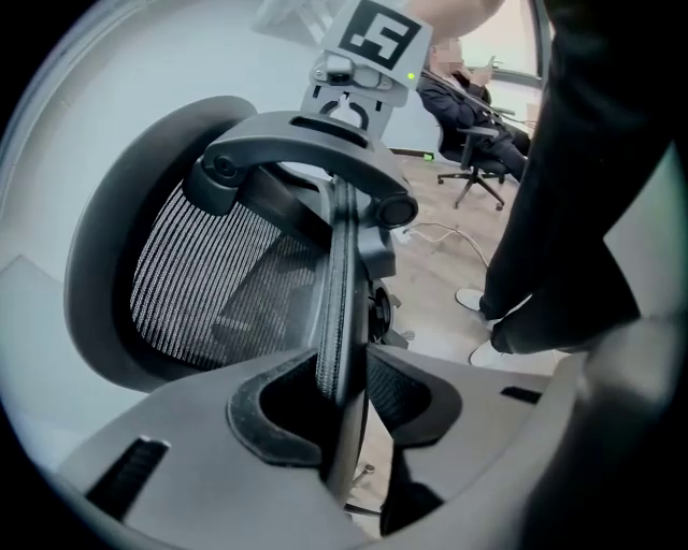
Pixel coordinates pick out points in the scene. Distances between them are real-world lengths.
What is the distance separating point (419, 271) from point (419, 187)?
93.0 centimetres

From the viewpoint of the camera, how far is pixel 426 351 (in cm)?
89.4

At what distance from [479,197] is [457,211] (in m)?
0.303

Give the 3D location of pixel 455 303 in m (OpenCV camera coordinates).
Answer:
(0.731, 0.205, 0.927)

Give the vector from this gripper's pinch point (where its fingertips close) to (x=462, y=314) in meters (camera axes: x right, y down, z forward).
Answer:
(0.756, 0.217, 0.774)

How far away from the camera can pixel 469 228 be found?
3.523 feet

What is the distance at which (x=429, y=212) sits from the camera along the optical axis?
127.7 centimetres

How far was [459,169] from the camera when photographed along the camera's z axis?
1.331m

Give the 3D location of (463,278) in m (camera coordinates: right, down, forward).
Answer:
(0.825, 0.045, 0.962)

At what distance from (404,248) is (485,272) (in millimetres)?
619

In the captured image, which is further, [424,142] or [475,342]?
[424,142]

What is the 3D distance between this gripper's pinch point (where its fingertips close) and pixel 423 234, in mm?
1322

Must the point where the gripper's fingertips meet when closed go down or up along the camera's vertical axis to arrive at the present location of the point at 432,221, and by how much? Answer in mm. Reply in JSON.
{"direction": "up", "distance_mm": 477}

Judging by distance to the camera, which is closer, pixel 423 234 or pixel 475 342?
pixel 475 342

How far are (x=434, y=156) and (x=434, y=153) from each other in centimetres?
4.0

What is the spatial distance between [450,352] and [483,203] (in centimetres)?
126.4

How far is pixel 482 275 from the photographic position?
0.914 metres

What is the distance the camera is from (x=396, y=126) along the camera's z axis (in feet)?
4.762

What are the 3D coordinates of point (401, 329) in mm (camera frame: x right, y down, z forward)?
(386, 381, 1011)

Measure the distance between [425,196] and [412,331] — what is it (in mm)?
1226

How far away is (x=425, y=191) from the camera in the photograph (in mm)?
1385

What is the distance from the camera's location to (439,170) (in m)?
1.428

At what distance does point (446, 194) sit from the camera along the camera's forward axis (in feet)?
4.178
